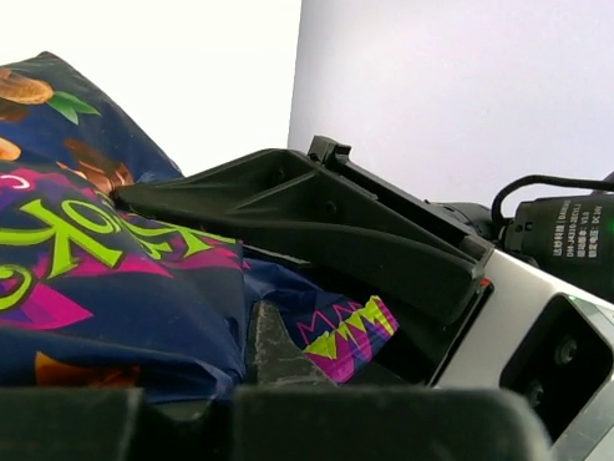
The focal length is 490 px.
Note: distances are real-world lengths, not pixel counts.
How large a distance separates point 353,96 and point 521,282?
2.219ft

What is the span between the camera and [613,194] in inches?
8.54

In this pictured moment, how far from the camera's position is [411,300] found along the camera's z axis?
16.6cm

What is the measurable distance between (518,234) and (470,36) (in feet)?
1.967

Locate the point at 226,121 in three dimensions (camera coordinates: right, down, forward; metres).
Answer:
(-0.098, -0.131, 0.592)

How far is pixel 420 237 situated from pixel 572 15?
68.3 centimetres

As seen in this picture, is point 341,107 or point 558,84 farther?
point 341,107

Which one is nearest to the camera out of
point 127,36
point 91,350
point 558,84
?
point 91,350

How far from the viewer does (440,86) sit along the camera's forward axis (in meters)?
0.763

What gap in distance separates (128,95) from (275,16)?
32.6 cm

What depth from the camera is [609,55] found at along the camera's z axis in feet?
2.280

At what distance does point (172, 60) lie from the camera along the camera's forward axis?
46.8cm

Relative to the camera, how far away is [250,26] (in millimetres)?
608

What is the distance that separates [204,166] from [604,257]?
0.441 metres

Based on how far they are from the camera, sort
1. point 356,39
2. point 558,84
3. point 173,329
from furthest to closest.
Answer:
1. point 356,39
2. point 558,84
3. point 173,329

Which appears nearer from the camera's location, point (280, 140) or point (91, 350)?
point (91, 350)

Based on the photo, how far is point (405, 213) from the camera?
19.2 centimetres

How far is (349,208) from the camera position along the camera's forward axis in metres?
0.187

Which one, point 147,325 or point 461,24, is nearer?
point 147,325

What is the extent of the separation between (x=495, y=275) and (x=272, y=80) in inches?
22.94

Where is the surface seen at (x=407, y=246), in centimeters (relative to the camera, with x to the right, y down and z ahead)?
(3.3, 0.5, 16.3)

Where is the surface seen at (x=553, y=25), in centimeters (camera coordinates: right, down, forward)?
(33.8, -28.1, 70.7)

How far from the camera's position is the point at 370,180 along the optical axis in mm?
203
